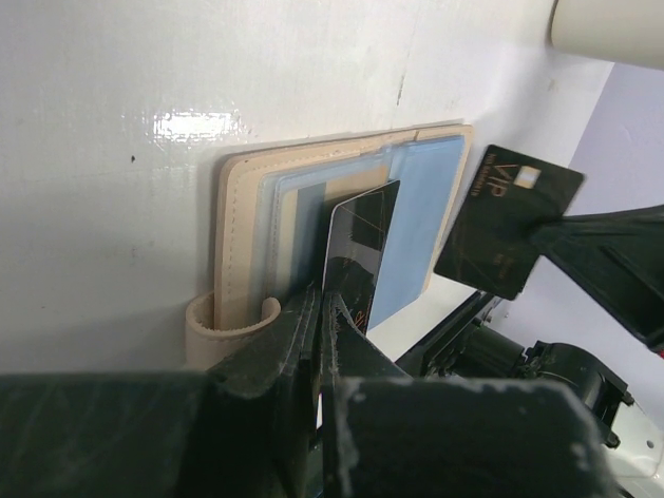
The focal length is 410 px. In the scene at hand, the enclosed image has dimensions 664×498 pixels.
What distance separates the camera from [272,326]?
10.4cm

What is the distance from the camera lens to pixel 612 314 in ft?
0.75

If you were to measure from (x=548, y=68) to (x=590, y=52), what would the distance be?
3.8 centimetres

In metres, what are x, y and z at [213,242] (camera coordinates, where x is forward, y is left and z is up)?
(0.117, 0.033, 0.002)

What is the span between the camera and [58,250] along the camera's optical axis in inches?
3.34

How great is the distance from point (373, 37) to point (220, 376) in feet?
0.38

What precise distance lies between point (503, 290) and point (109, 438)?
260 millimetres

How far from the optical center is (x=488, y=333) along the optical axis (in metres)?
0.45

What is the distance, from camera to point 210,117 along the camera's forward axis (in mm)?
100

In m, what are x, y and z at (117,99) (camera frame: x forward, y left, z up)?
(0.082, 0.042, 0.030)

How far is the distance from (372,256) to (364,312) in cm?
3.2

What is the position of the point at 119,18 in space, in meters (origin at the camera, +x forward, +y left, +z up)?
(0.076, 0.039, 0.043)

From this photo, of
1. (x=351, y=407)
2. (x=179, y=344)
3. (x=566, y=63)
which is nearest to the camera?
(x=351, y=407)

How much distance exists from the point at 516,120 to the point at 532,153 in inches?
3.76

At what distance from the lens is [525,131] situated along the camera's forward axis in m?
0.32

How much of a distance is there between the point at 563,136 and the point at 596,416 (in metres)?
0.29

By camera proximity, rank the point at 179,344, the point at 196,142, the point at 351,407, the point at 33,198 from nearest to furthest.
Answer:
the point at 351,407
the point at 33,198
the point at 196,142
the point at 179,344

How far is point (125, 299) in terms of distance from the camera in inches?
4.03

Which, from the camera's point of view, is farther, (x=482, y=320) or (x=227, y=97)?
(x=482, y=320)

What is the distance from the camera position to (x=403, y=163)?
6.74 inches

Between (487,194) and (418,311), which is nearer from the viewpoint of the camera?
(487,194)

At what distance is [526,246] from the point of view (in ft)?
0.80

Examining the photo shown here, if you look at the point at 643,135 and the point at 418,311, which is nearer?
the point at 418,311
